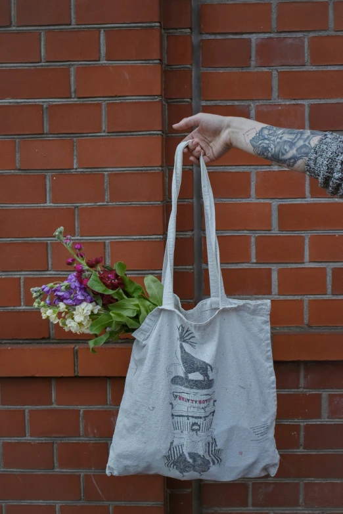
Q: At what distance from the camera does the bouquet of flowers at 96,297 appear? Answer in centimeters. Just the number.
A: 161
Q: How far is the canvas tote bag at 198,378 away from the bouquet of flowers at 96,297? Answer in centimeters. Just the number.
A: 29
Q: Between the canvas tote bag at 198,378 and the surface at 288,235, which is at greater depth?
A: surface at 288,235
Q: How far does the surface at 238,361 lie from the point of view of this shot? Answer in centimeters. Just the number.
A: 164
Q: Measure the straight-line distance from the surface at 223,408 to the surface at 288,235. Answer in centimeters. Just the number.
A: 53
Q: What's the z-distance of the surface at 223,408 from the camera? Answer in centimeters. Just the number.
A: 163
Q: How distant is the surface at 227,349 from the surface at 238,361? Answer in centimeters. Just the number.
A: 4
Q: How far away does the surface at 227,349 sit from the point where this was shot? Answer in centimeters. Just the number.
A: 163
